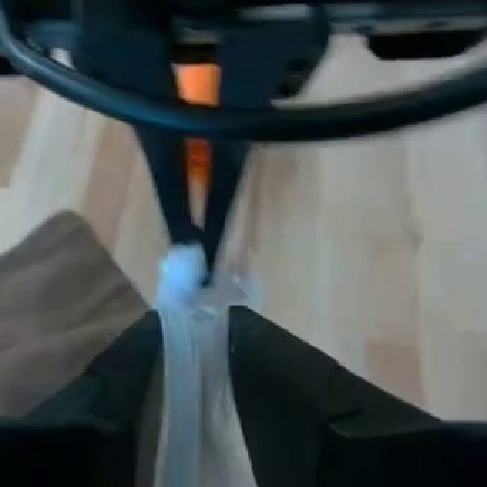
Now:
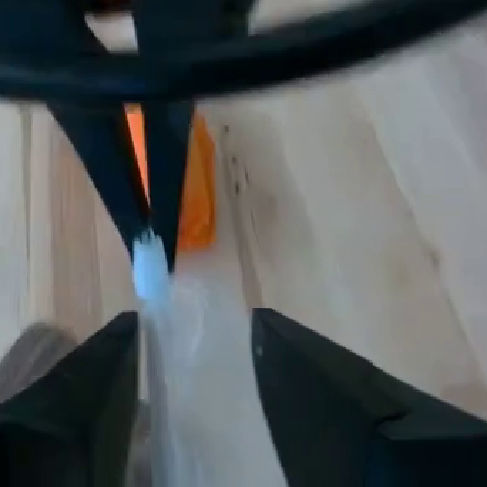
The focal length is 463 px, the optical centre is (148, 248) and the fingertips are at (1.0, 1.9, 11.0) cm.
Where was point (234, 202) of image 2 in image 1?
[260, 159]
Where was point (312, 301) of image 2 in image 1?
[300, 259]
